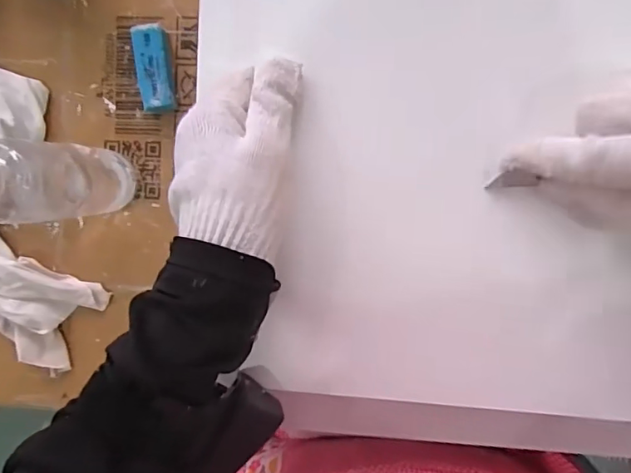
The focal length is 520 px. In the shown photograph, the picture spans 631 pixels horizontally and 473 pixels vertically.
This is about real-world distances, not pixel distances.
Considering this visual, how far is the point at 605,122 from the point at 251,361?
22.5 cm

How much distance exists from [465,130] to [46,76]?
0.354 m

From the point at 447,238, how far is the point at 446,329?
0.053 m

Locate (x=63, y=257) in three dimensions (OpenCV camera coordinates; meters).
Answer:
(-0.222, 0.018, 0.449)

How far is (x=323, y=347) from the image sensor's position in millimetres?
309

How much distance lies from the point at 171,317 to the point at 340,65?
16.4 centimetres

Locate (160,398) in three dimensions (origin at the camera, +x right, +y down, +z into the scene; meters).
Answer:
(-0.071, 0.073, 0.239)

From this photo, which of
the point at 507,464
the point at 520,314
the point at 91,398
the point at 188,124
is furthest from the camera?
the point at 507,464

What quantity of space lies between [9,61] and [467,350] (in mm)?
429

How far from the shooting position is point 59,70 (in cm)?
43.0

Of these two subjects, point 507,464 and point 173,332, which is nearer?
point 173,332

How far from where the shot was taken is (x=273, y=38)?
0.283 meters

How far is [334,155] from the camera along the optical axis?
0.971 feet

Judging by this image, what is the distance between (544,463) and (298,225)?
26.4cm

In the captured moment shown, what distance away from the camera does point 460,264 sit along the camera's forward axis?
30.3 centimetres

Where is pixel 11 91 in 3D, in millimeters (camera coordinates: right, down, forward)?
(-253, -121, 411)

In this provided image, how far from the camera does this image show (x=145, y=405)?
234 millimetres

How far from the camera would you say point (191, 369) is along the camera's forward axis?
24.9cm

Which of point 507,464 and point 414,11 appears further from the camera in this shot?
point 507,464

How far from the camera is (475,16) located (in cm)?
28.3

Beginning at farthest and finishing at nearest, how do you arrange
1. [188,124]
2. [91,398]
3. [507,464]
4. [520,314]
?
[507,464] > [520,314] > [188,124] > [91,398]

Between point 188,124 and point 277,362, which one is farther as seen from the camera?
point 277,362

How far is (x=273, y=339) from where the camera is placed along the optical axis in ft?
1.006
